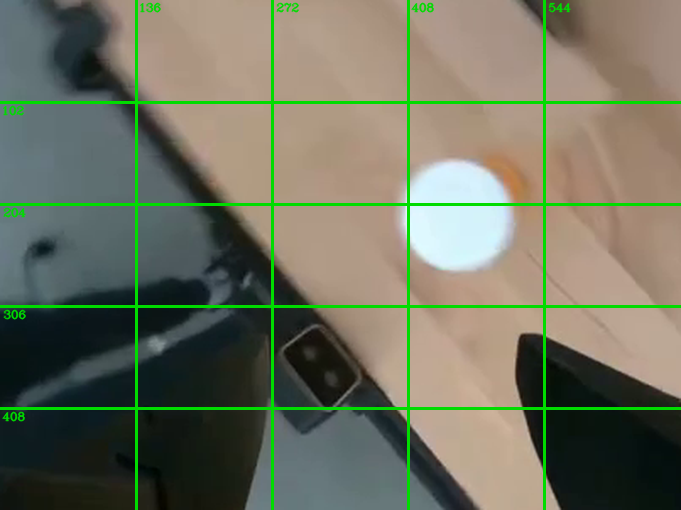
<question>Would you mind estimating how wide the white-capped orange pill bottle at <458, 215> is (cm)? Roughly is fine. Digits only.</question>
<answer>4</answer>
